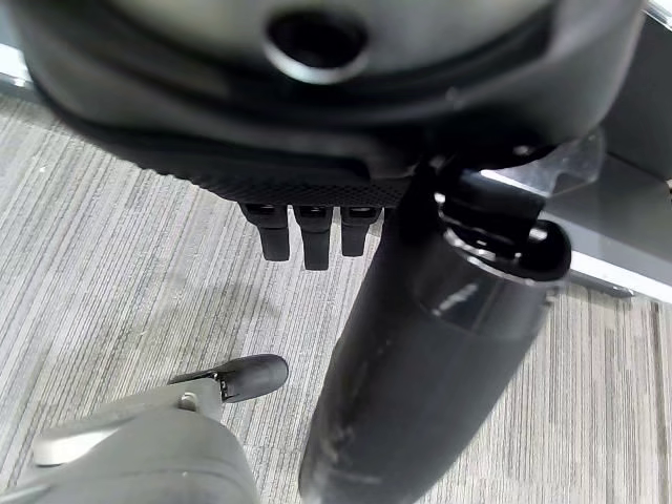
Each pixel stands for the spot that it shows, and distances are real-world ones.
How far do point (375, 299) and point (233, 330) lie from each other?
0.548 metres

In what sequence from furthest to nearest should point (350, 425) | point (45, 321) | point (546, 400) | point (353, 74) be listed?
point (546, 400) > point (45, 321) > point (350, 425) > point (353, 74)

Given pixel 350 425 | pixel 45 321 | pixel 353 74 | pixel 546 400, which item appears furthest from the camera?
pixel 546 400

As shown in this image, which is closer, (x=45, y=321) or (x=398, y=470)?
(x=398, y=470)

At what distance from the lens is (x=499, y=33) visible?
4.1 cm

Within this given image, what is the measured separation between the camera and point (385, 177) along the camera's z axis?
6.6 cm

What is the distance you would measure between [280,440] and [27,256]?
1.636 ft

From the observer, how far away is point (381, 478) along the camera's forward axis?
0.247 feet

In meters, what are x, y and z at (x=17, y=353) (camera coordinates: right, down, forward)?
(-0.492, 0.130, 0.463)

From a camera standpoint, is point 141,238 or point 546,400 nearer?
point 141,238

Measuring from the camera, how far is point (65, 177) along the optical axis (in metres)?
0.531

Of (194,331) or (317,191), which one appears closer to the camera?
(317,191)

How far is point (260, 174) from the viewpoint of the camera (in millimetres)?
70

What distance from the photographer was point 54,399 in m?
0.464

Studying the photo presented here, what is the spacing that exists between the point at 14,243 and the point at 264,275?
38.2cm

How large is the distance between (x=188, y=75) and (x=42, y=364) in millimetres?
629

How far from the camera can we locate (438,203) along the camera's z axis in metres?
0.057

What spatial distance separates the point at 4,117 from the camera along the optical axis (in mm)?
521

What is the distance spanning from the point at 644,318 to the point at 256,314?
104.9cm

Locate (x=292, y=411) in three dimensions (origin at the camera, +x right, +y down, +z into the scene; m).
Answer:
(-0.104, 0.258, 0.561)

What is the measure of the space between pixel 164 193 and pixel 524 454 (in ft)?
2.931

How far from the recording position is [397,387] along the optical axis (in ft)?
0.212

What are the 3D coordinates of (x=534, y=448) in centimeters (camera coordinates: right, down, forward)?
(40.1, 40.2, 69.6)
